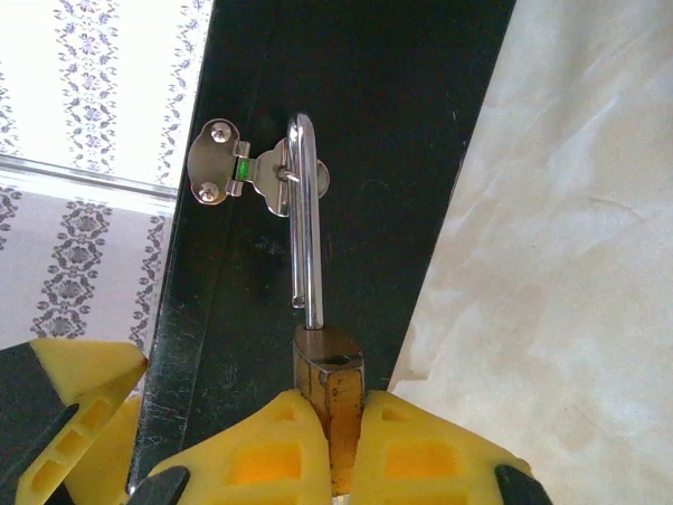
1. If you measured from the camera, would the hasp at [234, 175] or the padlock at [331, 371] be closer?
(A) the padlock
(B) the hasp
A
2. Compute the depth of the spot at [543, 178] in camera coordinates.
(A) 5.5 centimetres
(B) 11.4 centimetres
B
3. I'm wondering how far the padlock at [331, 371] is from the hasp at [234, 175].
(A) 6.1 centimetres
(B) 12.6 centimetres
A
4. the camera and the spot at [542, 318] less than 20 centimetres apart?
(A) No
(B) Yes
B
